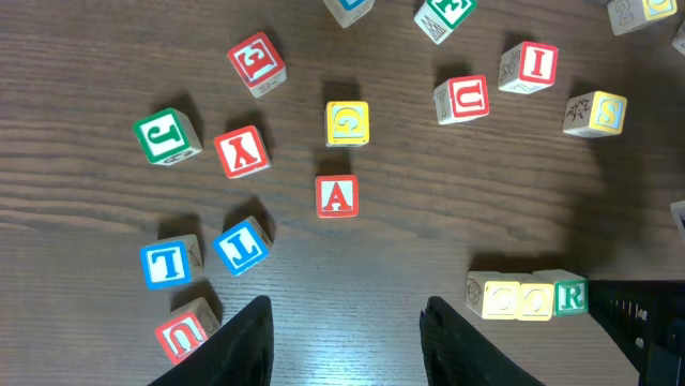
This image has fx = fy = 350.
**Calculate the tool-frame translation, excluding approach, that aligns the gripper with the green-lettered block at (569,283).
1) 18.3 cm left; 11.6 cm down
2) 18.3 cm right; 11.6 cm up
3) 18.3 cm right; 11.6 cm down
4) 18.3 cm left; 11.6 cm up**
3

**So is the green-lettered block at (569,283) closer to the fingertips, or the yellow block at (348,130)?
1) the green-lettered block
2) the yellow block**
2

